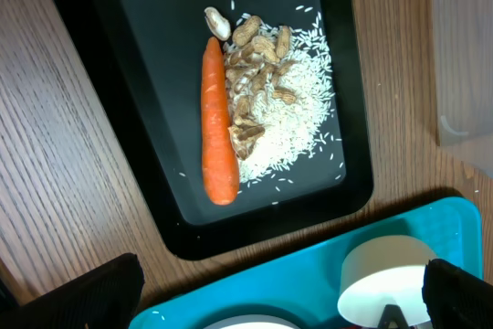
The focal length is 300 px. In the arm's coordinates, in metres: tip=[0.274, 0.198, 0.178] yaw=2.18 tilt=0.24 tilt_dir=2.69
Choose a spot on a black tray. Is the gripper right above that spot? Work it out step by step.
Black tray: pixel (140, 37)
Spot straight below the gripper: (241, 142)
Error right in the image ≈ -0.072 m
Error up in the image ≈ 0.080 m
Image right, in the arm's axes = (cos(yaw), sin(yaw)) = (cos(2.18), sin(2.18)) = (-0.572, 0.820)
Image up, in the arm's axes = (-sin(yaw), cos(yaw)) = (-0.820, -0.572)
Move = error right × image right + error up × image up = -0.072 × (-0.572, 0.820) + 0.080 × (-0.820, -0.572) = (-0.024, -0.105) m
Target = tip + move = (0.274, 0.198) + (-0.024, -0.105) = (0.250, 0.093) m
Length of the move = √((-0.024)² + (-0.105)²) = 0.108 m
Lined up (within 0.02 m)? 0.108 ≥ 0.02, so no
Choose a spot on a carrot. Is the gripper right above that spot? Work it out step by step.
Carrot: pixel (219, 158)
Spot straight below the gripper: (241, 142)
Error right in the image ≈ -0.019 m
Error up in the image ≈ -0.013 m
Image right, in the arm's axes = (cos(yaw), sin(yaw)) = (cos(2.18), sin(2.18)) = (-0.572, 0.820)
Image up, in the arm's axes = (-sin(yaw), cos(yaw)) = (-0.820, -0.572)
Move = error right × image right + error up × image up = -0.019 × (-0.572, 0.820) + (-0.013) × (-0.820, -0.572) = (0.022, -0.008) m
Target = tip + move = (0.274, 0.198) + (0.022, -0.008) = (0.296, 0.190) m
Length of the move = √(0.022² + (-0.008)²) = 0.023 m
Lined up (within 0.02 m)? 0.023 ≥ 0.02, so no
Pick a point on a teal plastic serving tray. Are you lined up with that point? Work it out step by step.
Teal plastic serving tray: pixel (288, 289)
Spot straight below the gripper: (241, 142)
Error right in the image ≈ 0.047 m
Error up in the image ≈ -0.182 m
Image right, in the arm's axes = (cos(yaw), sin(yaw)) = (cos(2.18), sin(2.18)) = (-0.572, 0.820)
Image up, in the arm's axes = (-sin(yaw), cos(yaw)) = (-0.820, -0.572)
Move = error right × image right + error up × image up = 0.047 × (-0.572, 0.820) + (-0.182) × (-0.820, -0.572) = (0.122, 0.143) m
Target = tip + move = (0.274, 0.198) + (0.122, 0.143) = (0.396, 0.341) m
Length of the move = √(0.122² + 0.143²) = 0.188 m
Lined up (within 0.02 m)? 0.188 ≥ 0.02, so no
